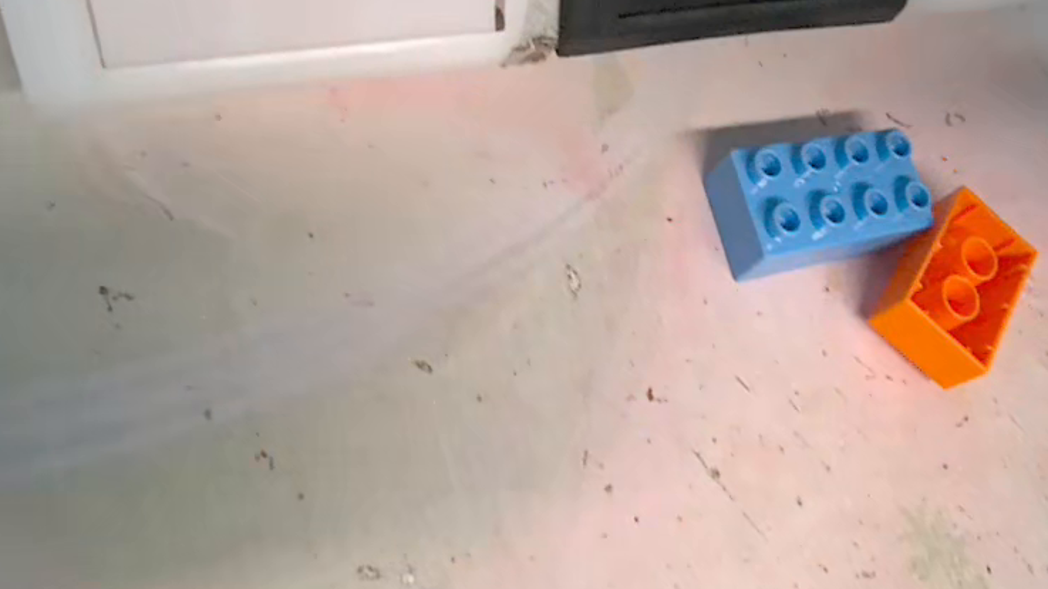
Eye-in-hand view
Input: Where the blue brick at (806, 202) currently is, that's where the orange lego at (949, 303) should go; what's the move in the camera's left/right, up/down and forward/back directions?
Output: 4.6 cm to the left, 2.8 cm up, 1.4 cm back
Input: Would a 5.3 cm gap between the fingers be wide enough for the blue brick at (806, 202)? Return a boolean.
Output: true
